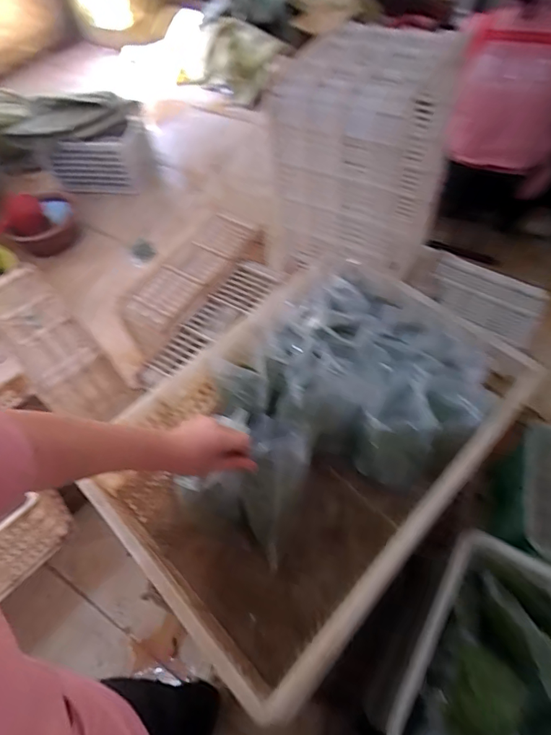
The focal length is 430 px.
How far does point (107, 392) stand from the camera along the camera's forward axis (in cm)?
109.1

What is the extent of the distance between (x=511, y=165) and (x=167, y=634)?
6.367 feet

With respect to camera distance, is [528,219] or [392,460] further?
[528,219]

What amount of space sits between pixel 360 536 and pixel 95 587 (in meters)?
1.036

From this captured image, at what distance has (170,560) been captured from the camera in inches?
29.63

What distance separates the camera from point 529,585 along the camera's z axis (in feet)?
2.423

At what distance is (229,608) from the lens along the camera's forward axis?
2.307 ft

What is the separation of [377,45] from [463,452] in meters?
0.948

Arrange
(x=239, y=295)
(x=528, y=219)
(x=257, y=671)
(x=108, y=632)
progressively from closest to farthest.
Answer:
(x=257, y=671) → (x=239, y=295) → (x=108, y=632) → (x=528, y=219)

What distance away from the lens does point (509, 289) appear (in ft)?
4.023

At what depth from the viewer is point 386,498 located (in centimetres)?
76.0

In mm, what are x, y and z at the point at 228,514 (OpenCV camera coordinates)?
(-72, 224, 660)

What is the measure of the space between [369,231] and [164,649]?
1.244 metres

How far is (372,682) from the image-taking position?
36.79 inches

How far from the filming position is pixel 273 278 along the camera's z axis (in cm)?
111.8

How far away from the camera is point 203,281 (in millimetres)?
1170

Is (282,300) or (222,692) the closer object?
(282,300)

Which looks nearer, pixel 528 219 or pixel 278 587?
pixel 278 587

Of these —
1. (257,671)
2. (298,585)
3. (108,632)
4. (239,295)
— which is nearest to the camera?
(257,671)

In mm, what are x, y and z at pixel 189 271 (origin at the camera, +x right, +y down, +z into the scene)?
(-244, -272, 1227)

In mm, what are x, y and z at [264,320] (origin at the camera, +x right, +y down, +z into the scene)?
(-20, -86, 792)

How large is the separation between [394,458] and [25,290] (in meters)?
1.050

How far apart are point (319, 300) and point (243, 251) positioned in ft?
1.559
